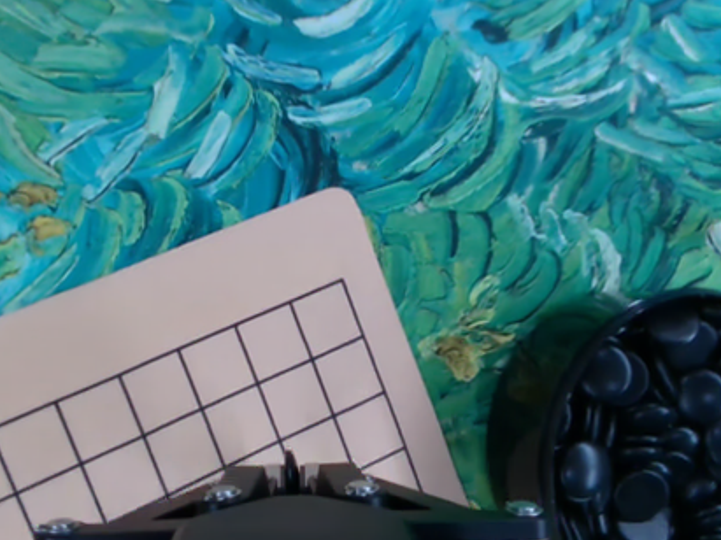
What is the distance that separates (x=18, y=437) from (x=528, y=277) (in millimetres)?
208

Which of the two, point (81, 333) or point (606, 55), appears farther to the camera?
point (606, 55)

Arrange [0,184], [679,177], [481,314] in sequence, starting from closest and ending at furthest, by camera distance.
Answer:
[0,184] → [481,314] → [679,177]

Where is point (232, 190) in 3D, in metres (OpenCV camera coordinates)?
(-0.048, -0.030, 0.292)

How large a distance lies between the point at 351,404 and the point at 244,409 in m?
0.043

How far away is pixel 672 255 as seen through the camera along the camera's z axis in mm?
364

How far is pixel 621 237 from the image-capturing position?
1.161 ft

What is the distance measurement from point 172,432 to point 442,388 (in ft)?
0.360

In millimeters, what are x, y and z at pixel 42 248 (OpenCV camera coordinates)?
(-110, -8, 268)

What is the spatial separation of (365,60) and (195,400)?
5.75 inches

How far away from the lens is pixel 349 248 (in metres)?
0.309

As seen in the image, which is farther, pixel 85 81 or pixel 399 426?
pixel 399 426

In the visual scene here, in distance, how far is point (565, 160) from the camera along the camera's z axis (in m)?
0.344

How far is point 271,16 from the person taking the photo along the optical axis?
0.976 feet

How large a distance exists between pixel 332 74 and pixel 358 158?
1.33 inches

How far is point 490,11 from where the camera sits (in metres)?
0.331

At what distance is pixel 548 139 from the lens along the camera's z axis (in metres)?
0.341

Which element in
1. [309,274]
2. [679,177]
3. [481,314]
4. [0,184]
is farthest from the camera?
[679,177]

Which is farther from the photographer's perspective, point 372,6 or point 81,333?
point 372,6

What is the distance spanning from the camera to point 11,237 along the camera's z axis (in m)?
0.264

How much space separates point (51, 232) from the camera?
0.269 metres

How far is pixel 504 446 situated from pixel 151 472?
14.1 centimetres

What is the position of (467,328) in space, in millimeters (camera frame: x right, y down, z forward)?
(44, 24, 328)
